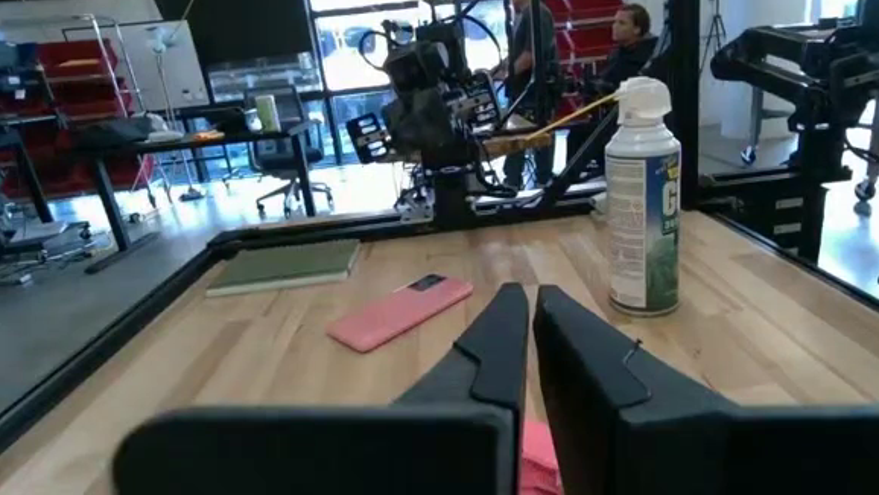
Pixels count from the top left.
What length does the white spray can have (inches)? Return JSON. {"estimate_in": 8.4}
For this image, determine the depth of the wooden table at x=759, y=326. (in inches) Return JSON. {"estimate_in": 16.6}
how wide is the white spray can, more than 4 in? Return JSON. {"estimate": false}
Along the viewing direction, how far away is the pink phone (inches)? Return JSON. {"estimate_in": 20.4}
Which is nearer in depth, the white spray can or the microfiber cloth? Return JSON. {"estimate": "microfiber cloth"}
